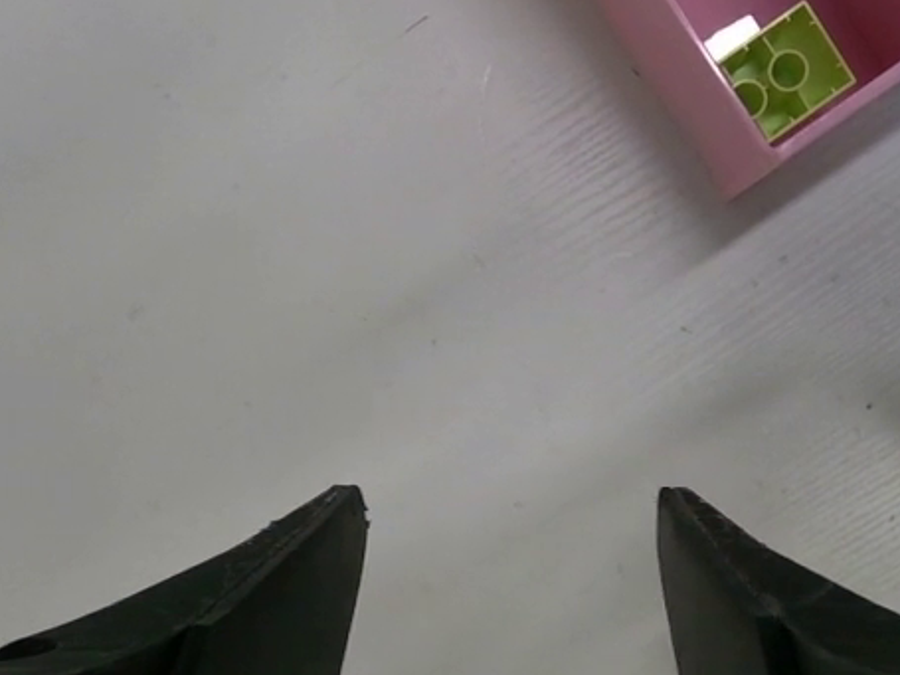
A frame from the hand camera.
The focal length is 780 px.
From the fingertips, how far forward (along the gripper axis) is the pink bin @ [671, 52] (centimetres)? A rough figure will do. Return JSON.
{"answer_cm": 15}
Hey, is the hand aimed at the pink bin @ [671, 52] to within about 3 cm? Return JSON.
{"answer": false}
